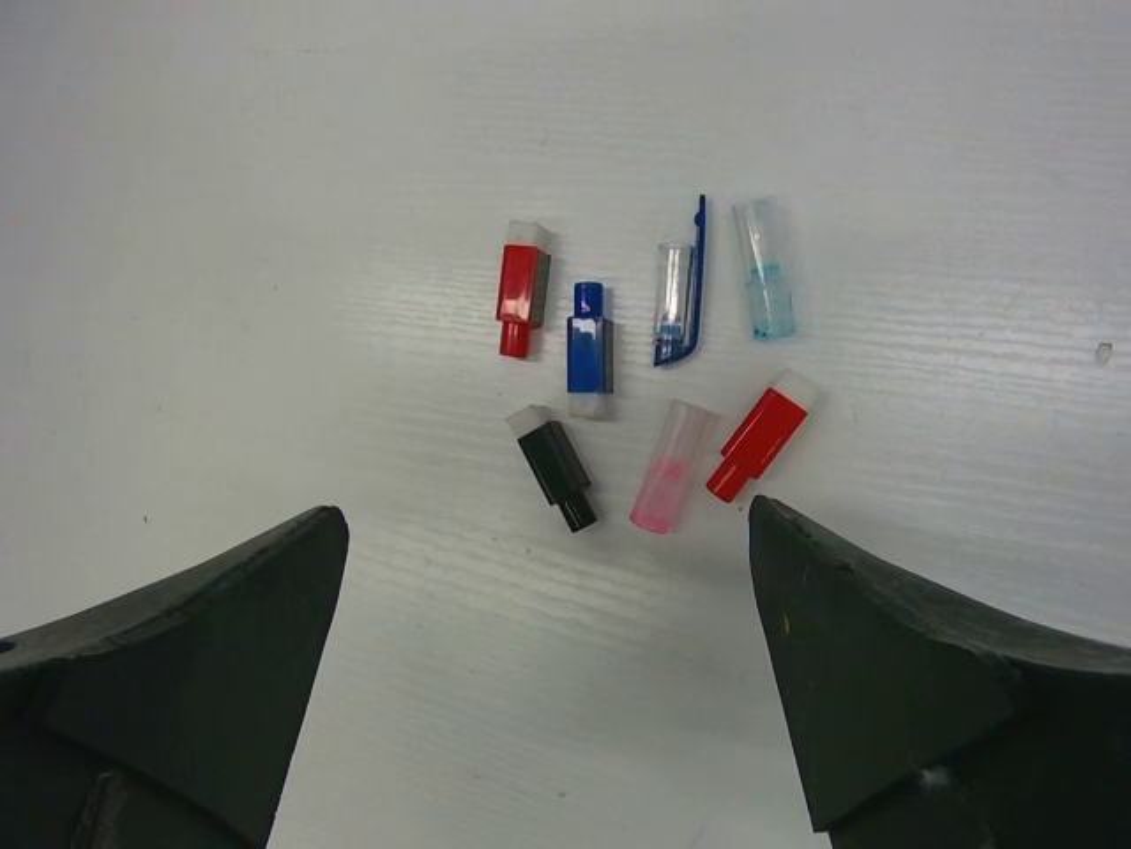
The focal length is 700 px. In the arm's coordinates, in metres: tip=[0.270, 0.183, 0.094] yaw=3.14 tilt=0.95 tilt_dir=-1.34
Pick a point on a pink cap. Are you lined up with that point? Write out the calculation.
Pink cap: pixel (665, 487)
Going straight down, the gripper lands at: (619, 500)
Error right in the picture ≈ 0.016 m
Error up in the picture ≈ 0.005 m
Picture right, in the arm's axes = (cos(yaw), sin(yaw)) = (cos(3.14), sin(3.14)) = (-1.000, 0.002)
Picture up, in the arm's axes = (-sin(yaw), cos(yaw)) = (-0.002, -1.000)
Move = error right × picture right + error up × picture up = 0.016 × (-1.000, 0.002) + 0.005 × (-0.002, -1.000) = (-0.016, -0.005) m
Goal = tip + move = (0.270, 0.183) + (-0.016, -0.005) = (0.254, 0.178) m
Length of the move = √((-0.016)² + (-0.005)²) = 0.017 m
Lined up (within 0.02 m)? 0.017 < 0.02, so yes
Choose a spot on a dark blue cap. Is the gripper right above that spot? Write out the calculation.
Dark blue cap: pixel (587, 292)
Going straight down, the gripper lands at: (619, 500)
Error right in the picture ≈ -0.005 m
Error up in the picture ≈ 0.061 m
Picture right, in the arm's axes = (cos(yaw), sin(yaw)) = (cos(3.14), sin(3.14)) = (-1.000, 0.002)
Picture up, in the arm's axes = (-sin(yaw), cos(yaw)) = (-0.002, -1.000)
Move = error right × picture right + error up × picture up = -0.005 × (-1.000, 0.002) + 0.061 × (-0.002, -1.000) = (0.005, -0.061) m
Goal = tip + move = (0.270, 0.183) + (0.005, -0.061) = (0.275, 0.122) m
Length of the move = √(0.005² + (-0.061)²) = 0.061 m
Lined up (within 0.02 m)? 0.061 ≥ 0.02, so no
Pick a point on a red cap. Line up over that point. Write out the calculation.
Red cap: pixel (516, 331)
Going straight down, the gripper lands at: (619, 500)
Error right in the picture ≈ -0.028 m
Error up in the picture ≈ 0.051 m
Picture right, in the arm's axes = (cos(yaw), sin(yaw)) = (cos(3.14), sin(3.14)) = (-1.000, 0.002)
Picture up, in the arm's axes = (-sin(yaw), cos(yaw)) = (-0.002, -1.000)
Move = error right × picture right + error up × picture up = -0.028 × (-1.000, 0.002) + 0.051 × (-0.002, -1.000) = (0.028, -0.051) m
Goal = tip + move = (0.270, 0.183) + (0.028, -0.051) = (0.298, 0.132) m
Length of the move = √(0.028² + (-0.051)²) = 0.058 m
Lined up already (within 0.02 m)? 0.058 ≥ 0.02, so no
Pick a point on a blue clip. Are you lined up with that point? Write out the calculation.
Blue clip: pixel (681, 273)
Going straight down, the gripper lands at: (619, 500)
Error right in the picture ≈ 0.022 m
Error up in the picture ≈ 0.066 m
Picture right, in the arm's axes = (cos(yaw), sin(yaw)) = (cos(3.14), sin(3.14)) = (-1.000, 0.002)
Picture up, in the arm's axes = (-sin(yaw), cos(yaw)) = (-0.002, -1.000)
Move = error right × picture right + error up × picture up = 0.022 × (-1.000, 0.002) + 0.066 × (-0.002, -1.000) = (-0.022, -0.066) m
Goal = tip + move = (0.270, 0.183) + (-0.022, -0.066) = (0.248, 0.117) m
Length of the move = √((-0.022)² + (-0.066)²) = 0.070 m
Lined up (within 0.02 m)? 0.070 ≥ 0.02, so no
